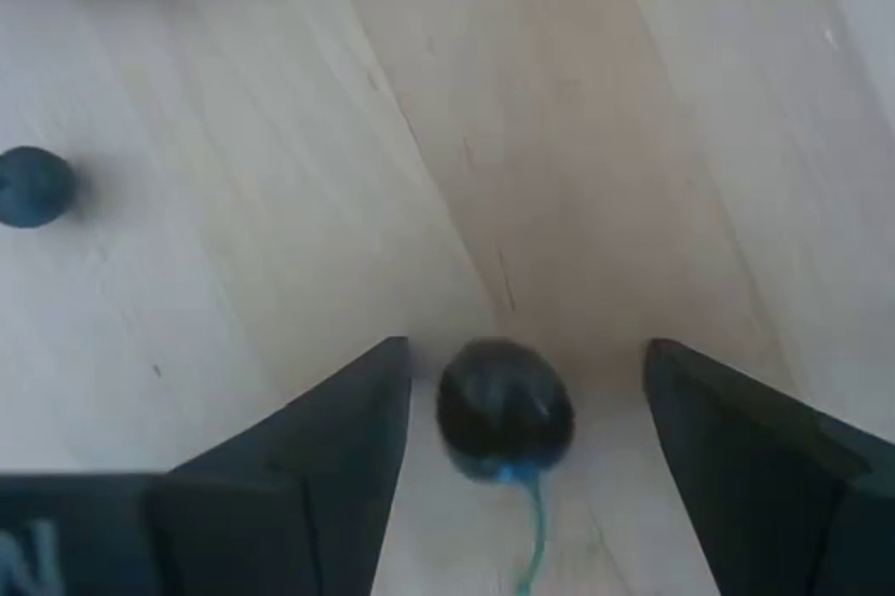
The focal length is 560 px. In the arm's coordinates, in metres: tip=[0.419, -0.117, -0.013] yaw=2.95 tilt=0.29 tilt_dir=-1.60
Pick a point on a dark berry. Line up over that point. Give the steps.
Dark berry: pixel (504, 407)
Where the gripper would land: (531, 383)
Offset right in the picture ≈ -0.006 m
Offset up in the picture ≈ -0.002 m
Picture right, in the arm's axes = (cos(yaw), sin(yaw)) = (cos(2.95), sin(2.95)) = (-0.982, 0.190)
Picture up, in the arm's axes = (-sin(yaw), cos(yaw)) = (-0.190, -0.982)
Move = offset right · picture right + offset up · picture up = -0.006 · (-0.982, 0.190) + (-0.002) · (-0.190, -0.982) = (0.006, 0.001) m
Target = tip + move = (0.419, -0.117) + (0.006, 0.001) = (0.425, -0.116) m
Distance to move = √(0.006² + 0.001²) = 0.006 m
Lined up before moving (within 0.02 m)? 0.006 < 0.02, so yes
